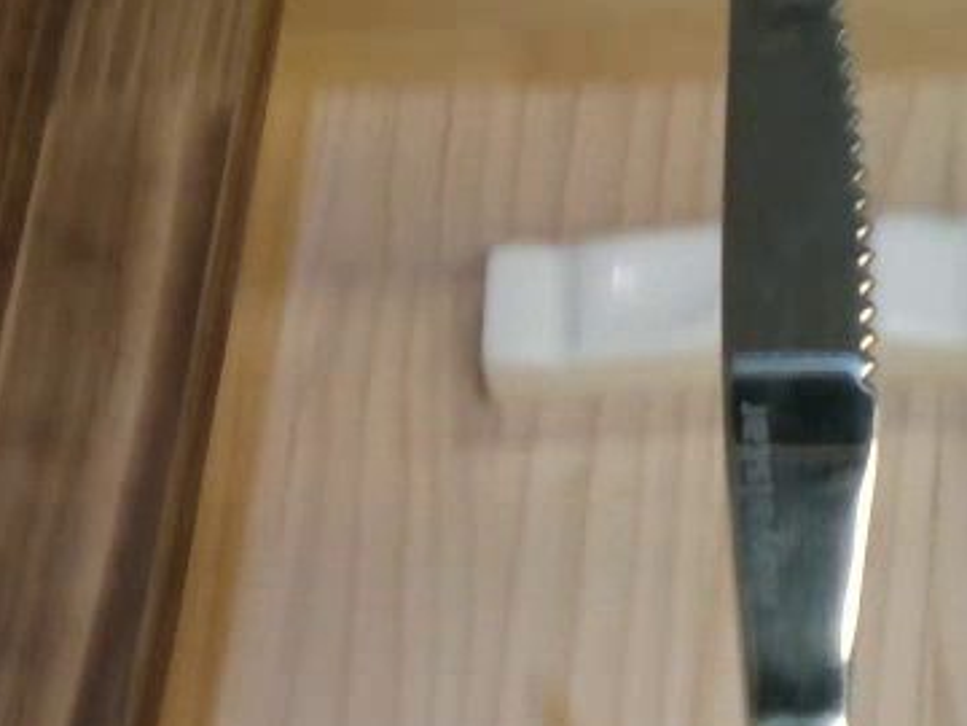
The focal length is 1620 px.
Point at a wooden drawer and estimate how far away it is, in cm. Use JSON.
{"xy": [455, 657], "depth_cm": 45.8}
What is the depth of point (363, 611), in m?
0.466
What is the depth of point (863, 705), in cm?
43.8
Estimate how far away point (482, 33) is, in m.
0.493
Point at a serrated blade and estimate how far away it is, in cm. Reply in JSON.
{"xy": [796, 267], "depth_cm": 16.2}
